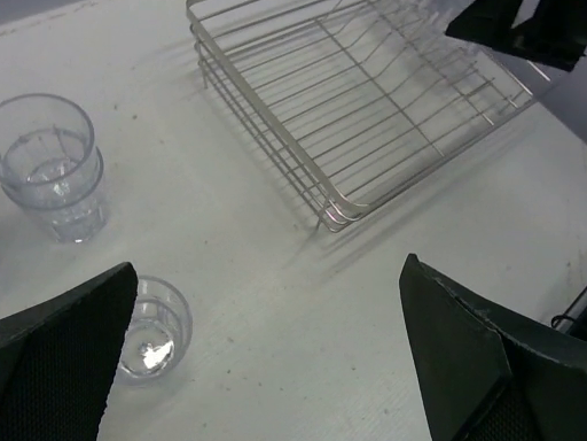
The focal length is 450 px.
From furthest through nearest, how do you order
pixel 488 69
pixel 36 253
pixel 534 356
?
pixel 488 69 > pixel 36 253 > pixel 534 356

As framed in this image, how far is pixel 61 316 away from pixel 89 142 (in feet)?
0.931

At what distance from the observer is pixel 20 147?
37.7 centimetres

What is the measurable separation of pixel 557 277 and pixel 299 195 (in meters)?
0.333

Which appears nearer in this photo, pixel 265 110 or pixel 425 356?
pixel 425 356

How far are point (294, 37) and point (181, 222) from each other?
333mm

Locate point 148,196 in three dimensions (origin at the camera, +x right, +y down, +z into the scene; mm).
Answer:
(-157, -26, 484)

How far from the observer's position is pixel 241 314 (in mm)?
448

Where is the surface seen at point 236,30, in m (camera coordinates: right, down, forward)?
(-0.080, -0.267, 0.623)

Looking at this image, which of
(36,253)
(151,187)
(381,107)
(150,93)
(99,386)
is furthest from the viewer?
(381,107)

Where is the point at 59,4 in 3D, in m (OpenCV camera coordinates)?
(-0.322, -0.296, 0.603)

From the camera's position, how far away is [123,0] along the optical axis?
1.995 feet

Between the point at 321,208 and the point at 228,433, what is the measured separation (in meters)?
0.240

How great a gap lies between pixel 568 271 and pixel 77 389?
59.6 cm

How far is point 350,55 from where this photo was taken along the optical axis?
2.111 feet

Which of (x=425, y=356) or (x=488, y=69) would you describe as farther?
(x=488, y=69)

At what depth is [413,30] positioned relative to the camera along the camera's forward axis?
67.9cm

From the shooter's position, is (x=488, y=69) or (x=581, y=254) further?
(x=488, y=69)

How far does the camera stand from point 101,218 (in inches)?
17.43

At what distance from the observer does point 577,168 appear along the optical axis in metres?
0.639

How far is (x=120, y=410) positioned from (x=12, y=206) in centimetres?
23.4

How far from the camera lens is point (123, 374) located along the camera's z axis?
40.1 centimetres

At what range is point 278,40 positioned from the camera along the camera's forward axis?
2.067 feet
